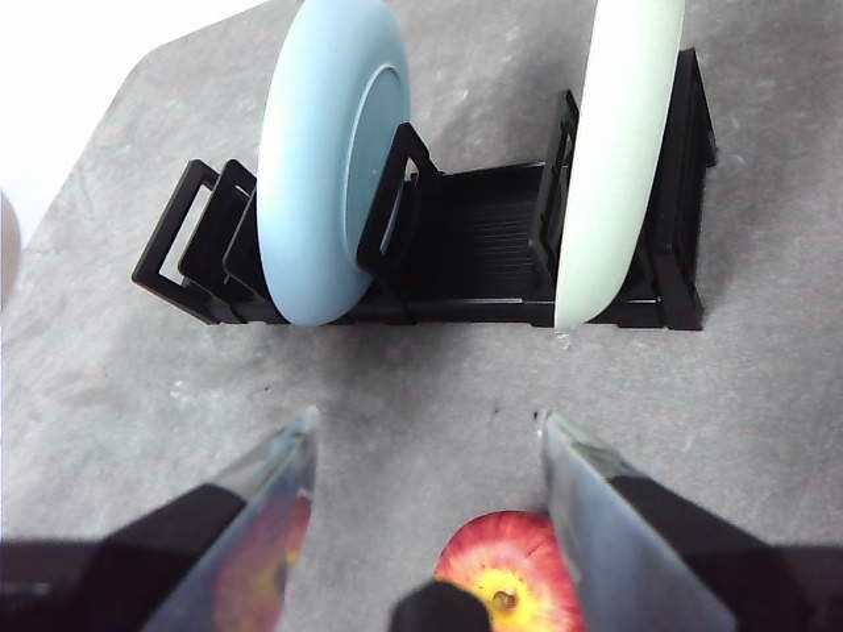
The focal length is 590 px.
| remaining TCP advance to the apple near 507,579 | 68 mm. |
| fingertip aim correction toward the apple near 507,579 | 31 mm right / 113 mm down. |
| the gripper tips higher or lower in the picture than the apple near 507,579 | Higher. |
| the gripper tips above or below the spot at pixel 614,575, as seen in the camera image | Above. |
